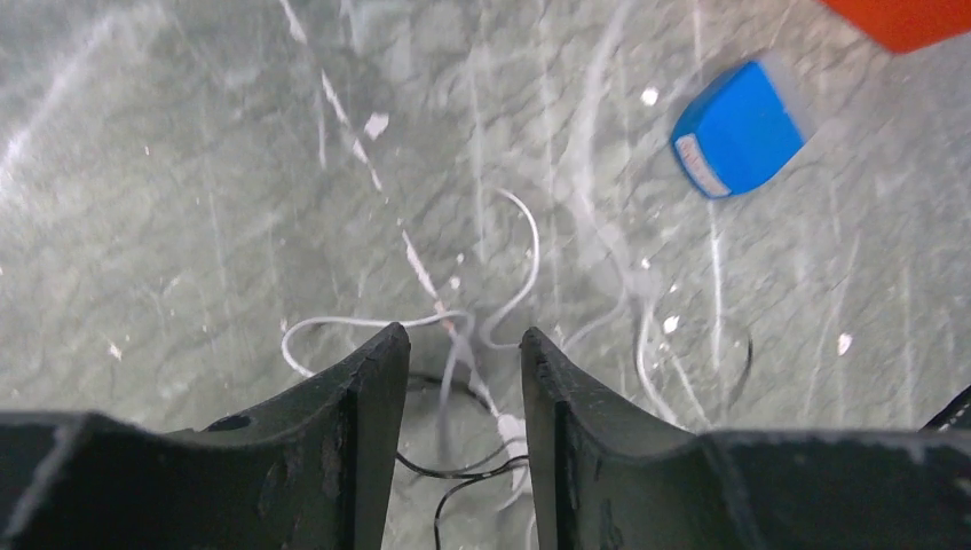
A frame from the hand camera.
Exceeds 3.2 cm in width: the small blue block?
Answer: yes
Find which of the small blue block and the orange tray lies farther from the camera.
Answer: the orange tray
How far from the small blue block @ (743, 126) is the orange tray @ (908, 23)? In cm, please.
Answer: 11.8 cm
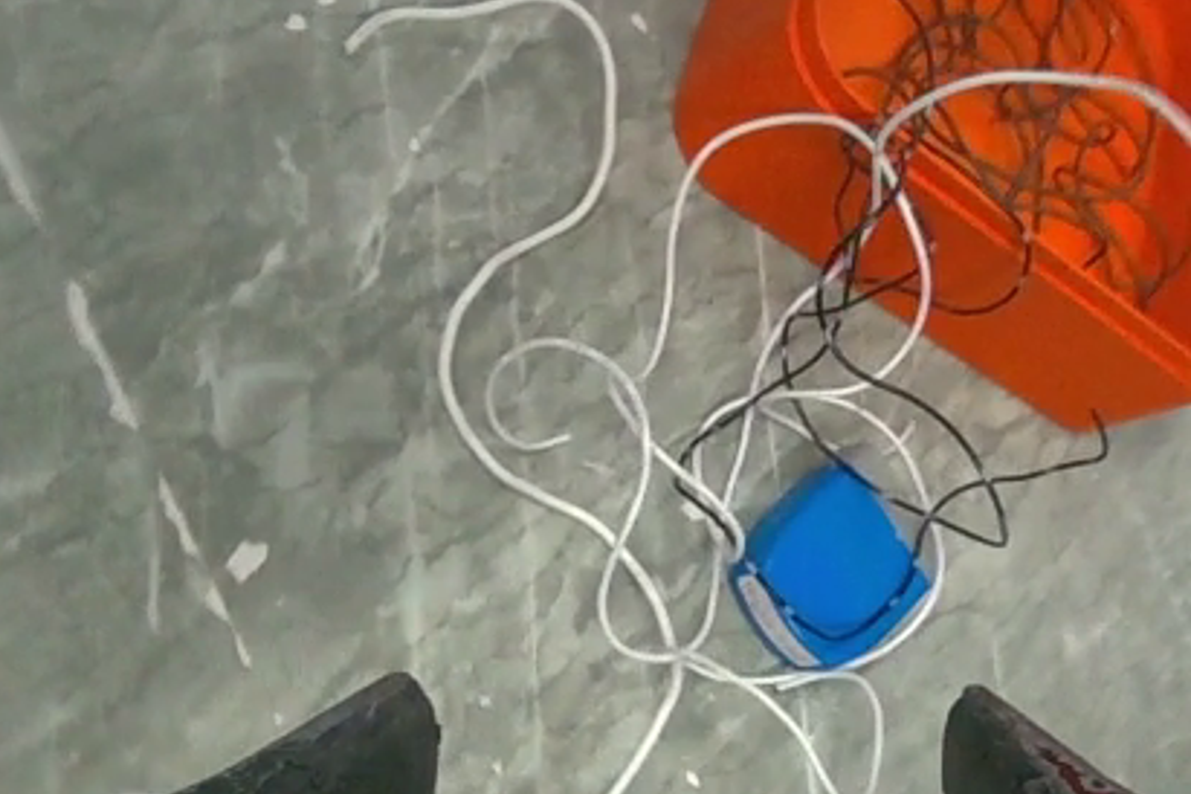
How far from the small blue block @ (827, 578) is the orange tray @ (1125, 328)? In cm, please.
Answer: 11.4 cm
